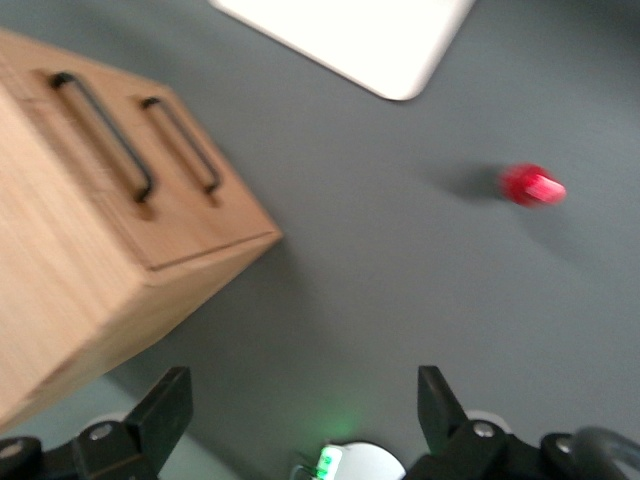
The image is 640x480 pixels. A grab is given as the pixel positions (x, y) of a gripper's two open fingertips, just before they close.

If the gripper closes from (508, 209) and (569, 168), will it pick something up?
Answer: Yes

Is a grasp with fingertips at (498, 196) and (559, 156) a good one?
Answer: No

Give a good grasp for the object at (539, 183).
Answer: [[507, 199], [565, 170]]

